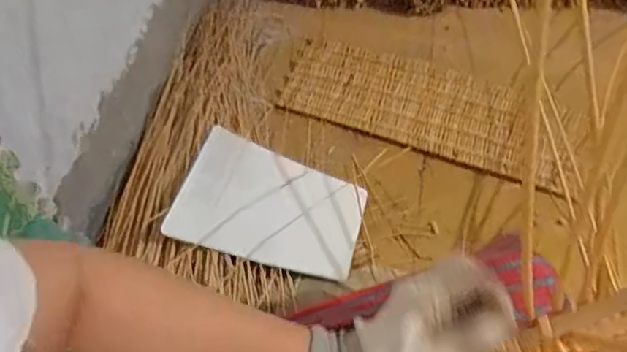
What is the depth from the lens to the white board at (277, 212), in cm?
99.7
